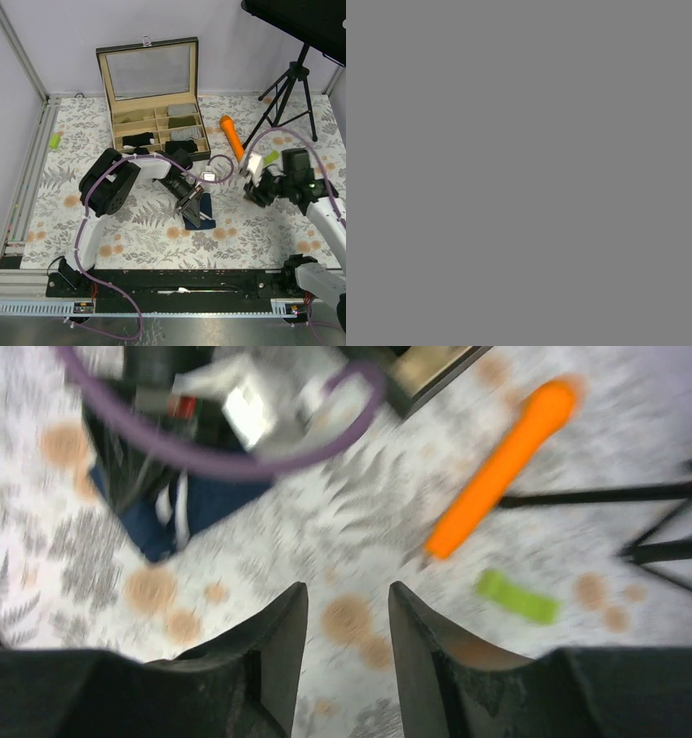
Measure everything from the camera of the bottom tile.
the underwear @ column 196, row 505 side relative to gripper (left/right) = left
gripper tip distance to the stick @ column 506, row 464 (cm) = 26
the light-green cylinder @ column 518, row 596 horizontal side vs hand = right
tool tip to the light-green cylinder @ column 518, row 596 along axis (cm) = 10
